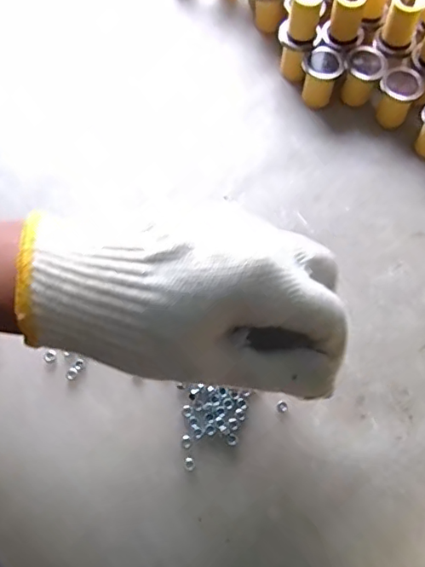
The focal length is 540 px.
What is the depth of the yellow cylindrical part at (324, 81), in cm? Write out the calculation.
Edge pixels: (332, 48), (305, 104)
Physical span ≈ 4.6 cm
Span in the image = √((332 − 305)² + (104 − 48)²) = 62 px
Depth = focal length × physical span / span in the image = 540 × 4.6 / 62 = 40.1 cm
